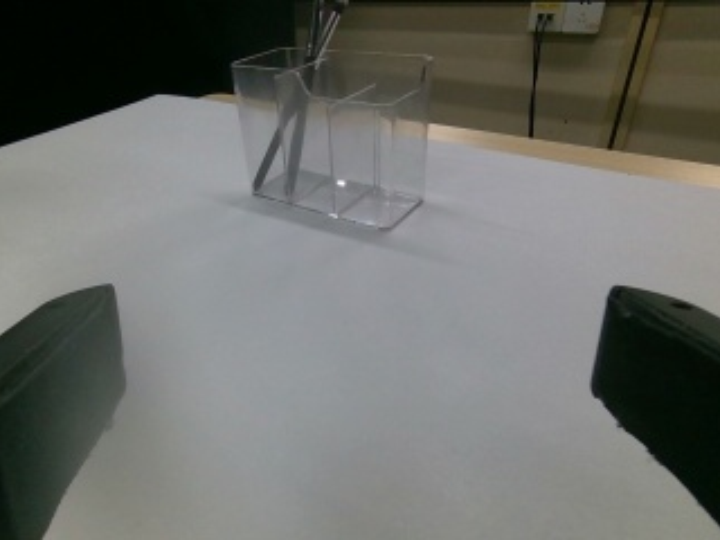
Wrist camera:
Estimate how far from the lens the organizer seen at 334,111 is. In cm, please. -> 30.2 centimetres
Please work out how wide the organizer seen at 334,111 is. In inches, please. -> 5.1 inches
